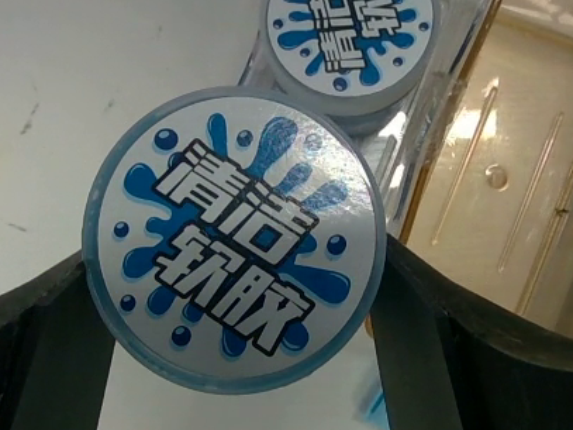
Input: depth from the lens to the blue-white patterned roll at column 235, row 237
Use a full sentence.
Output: Measured from the camera, the blue-white patterned roll at column 235, row 237 is 111 mm away.
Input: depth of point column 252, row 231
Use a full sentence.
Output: Measured from the camera, point column 252, row 231 is 111 mm away.
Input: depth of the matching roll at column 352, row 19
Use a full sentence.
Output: Measured from the camera, the matching roll at column 352, row 19 is 194 mm away.
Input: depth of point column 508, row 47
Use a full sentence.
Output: Measured from the camera, point column 508, row 47 is 261 mm away.
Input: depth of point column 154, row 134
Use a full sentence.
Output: Measured from the camera, point column 154, row 134 is 114 mm away.
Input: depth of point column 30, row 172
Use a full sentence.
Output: Measured from the camera, point column 30, row 172 is 274 mm away.
